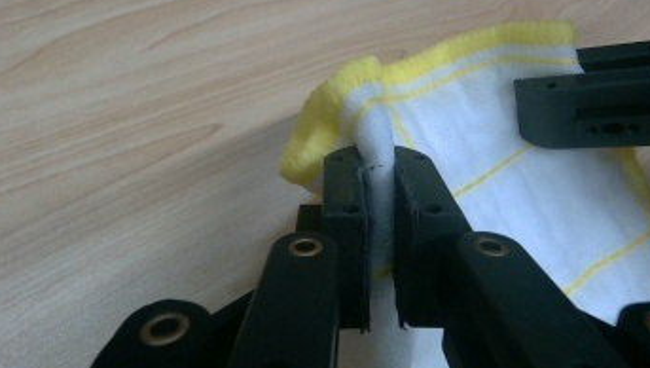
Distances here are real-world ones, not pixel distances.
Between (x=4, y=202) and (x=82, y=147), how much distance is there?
28 millimetres

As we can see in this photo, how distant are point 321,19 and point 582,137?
0.430 feet

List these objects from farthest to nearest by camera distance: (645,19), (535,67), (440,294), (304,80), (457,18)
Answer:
(645,19) > (457,18) > (304,80) > (535,67) > (440,294)

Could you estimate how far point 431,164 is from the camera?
8.9cm

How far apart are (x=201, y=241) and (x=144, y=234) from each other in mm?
18

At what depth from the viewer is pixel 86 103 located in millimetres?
150

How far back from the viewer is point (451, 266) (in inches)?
2.76

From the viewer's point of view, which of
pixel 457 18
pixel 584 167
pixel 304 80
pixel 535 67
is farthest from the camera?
pixel 457 18

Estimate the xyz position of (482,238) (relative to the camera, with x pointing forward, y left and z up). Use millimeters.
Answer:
(70, -27, -9)

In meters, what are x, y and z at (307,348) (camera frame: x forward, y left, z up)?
(0.052, 0.002, -0.020)

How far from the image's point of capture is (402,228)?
82 mm

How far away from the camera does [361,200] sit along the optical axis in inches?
3.12

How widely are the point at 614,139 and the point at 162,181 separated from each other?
0.138 meters

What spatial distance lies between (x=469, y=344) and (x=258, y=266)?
84mm

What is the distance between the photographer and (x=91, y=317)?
11.9 cm

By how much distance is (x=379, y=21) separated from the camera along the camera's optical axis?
0.205 metres

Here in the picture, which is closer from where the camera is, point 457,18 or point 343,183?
point 343,183

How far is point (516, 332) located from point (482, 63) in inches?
3.43

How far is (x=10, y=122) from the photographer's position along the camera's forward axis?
0.140m

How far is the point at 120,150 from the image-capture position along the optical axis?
14.4 cm

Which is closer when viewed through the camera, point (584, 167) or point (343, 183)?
point (343, 183)

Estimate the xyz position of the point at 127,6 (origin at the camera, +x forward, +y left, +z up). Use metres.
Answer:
(0.175, 0.085, 0.077)

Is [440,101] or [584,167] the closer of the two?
[440,101]
